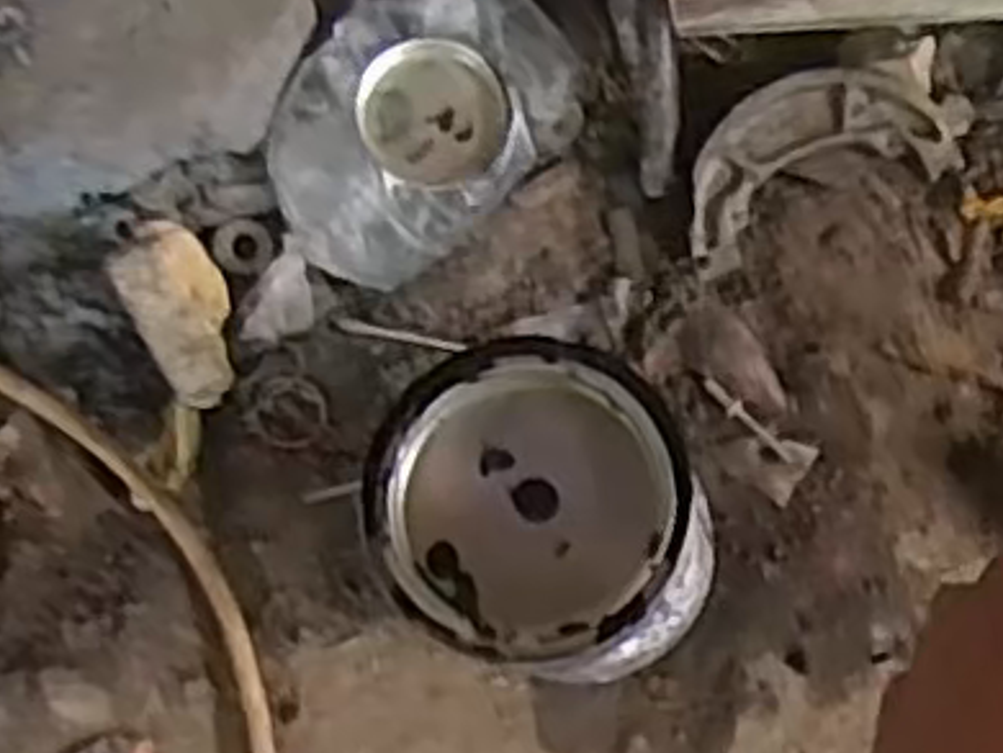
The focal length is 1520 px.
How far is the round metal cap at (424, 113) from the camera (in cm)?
61.1
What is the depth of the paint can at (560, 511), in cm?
55.2
